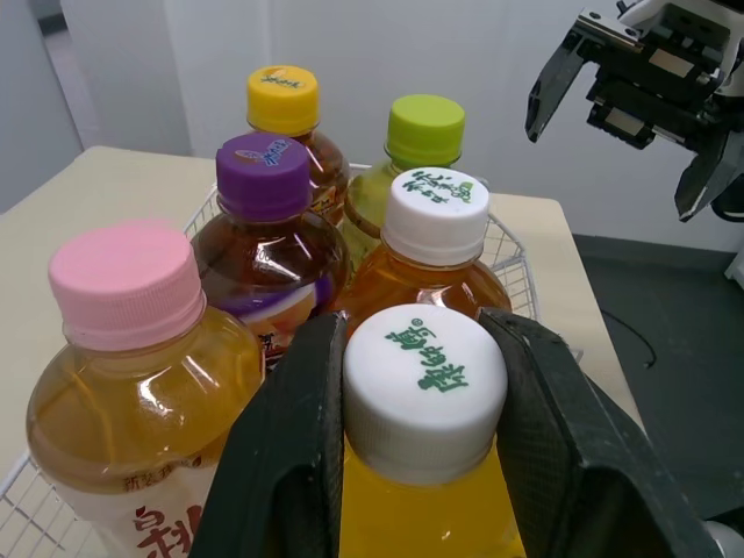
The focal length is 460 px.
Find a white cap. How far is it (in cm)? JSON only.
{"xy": [427, 392], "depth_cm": 7.7}
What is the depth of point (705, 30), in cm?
18.7
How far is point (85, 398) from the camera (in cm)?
11.7
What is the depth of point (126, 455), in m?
0.12
